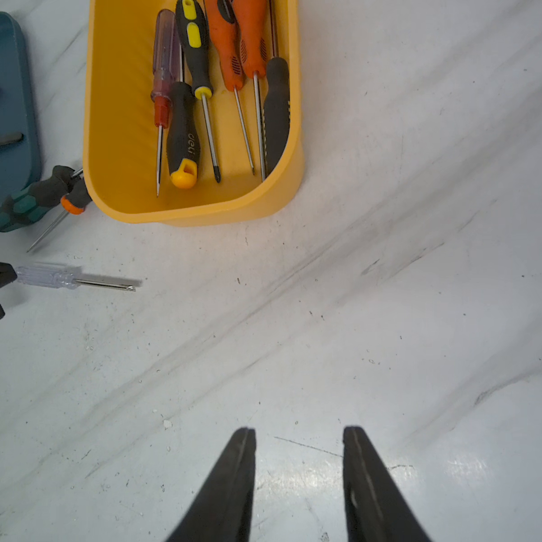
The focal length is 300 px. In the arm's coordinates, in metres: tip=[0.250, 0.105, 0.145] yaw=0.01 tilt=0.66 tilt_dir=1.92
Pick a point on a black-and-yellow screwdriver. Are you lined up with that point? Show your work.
Black-and-yellow screwdriver: at (194, 36)
Going straight down, the gripper lands at: (344, 373)
Gap right in the picture: about -0.118 m
Gap up in the picture: about 0.260 m
Picture right, in the arm's axes = (cos(yaw), sin(yaw)) = (cos(0.01), sin(0.01)) = (1.000, 0.010)
Picture up, in the arm's axes = (-sin(yaw), cos(yaw)) = (-0.010, 1.000)
Move = gap right * picture right + gap up * picture up = -0.118 * (1.000, 0.010) + 0.260 * (-0.010, 1.000) = (-0.121, 0.259) m
New position = tip + move = (0.250, 0.105) + (-0.121, 0.259) = (0.129, 0.364) m
Length of the move = sqrt((-0.121)^2 + 0.259^2) = 0.286 m
Lined up (within 0.02 m)? 0.286 >= 0.02, so no
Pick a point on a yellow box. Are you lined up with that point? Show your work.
Yellow box: at (119, 106)
Going straight down, the gripper lands at: (344, 373)
Gap right in the picture: about -0.176 m
Gap up in the picture: about 0.199 m
Picture right, in the arm's axes = (cos(yaw), sin(yaw)) = (cos(0.01), sin(0.01)) = (1.000, 0.010)
Picture up, in the arm's axes = (-sin(yaw), cos(yaw)) = (-0.010, 1.000)
Move = gap right * picture right + gap up * picture up = -0.176 * (1.000, 0.010) + 0.199 * (-0.010, 1.000) = (-0.178, 0.197) m
New position = tip + move = (0.250, 0.105) + (-0.178, 0.197) = (0.072, 0.302) m
Length of the move = sqrt((-0.178)^2 + 0.197^2) = 0.266 m
Lined up (within 0.02 m)? 0.266 >= 0.02, so no
